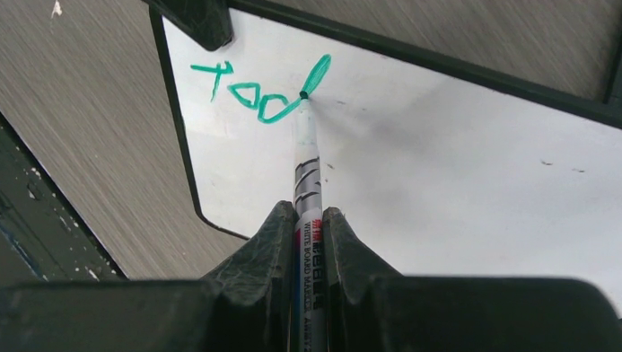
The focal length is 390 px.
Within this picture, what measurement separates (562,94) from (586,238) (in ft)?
0.294

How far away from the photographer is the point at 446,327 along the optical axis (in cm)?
3.2

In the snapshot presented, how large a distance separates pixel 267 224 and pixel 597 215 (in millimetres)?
153

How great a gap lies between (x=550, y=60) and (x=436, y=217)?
183 mm

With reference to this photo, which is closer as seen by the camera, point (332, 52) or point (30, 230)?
point (332, 52)

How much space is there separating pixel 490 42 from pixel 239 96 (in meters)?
0.222

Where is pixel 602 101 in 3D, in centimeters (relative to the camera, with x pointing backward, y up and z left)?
(-29.8, 5.9, -23.0)

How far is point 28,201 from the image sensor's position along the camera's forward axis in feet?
1.156

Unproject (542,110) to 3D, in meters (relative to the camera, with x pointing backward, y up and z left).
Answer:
(-0.144, 0.025, -0.088)

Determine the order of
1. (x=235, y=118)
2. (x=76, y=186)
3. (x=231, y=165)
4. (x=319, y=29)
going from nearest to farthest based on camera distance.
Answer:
(x=319, y=29) → (x=235, y=118) → (x=231, y=165) → (x=76, y=186)

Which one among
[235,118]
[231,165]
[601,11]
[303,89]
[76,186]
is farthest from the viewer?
[76,186]

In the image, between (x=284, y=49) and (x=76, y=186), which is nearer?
(x=284, y=49)

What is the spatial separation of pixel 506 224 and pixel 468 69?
0.104 metres

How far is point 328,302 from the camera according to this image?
10.1cm

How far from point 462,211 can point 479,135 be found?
5.9 cm

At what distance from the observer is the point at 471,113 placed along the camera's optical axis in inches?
6.14

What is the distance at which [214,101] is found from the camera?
200 millimetres

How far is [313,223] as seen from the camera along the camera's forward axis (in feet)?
0.412

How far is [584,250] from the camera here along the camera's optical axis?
7.70 inches

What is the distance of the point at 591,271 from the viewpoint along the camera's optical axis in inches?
8.12

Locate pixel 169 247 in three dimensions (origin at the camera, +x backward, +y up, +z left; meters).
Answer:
(-0.347, -0.063, 0.126)

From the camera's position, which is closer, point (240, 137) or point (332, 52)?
point (332, 52)

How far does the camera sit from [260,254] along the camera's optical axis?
9.6cm
